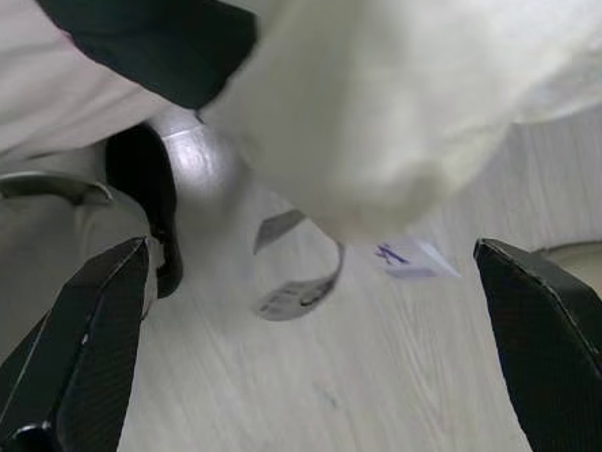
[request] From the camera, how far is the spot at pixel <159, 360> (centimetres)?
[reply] 63.8 centimetres
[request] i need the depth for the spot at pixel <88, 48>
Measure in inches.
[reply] 6.4 inches
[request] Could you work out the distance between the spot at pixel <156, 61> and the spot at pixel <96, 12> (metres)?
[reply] 0.022 metres
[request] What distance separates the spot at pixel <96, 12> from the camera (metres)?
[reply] 0.139 metres
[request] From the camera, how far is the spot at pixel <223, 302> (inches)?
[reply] 25.1 inches
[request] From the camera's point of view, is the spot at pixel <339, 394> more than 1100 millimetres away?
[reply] nope
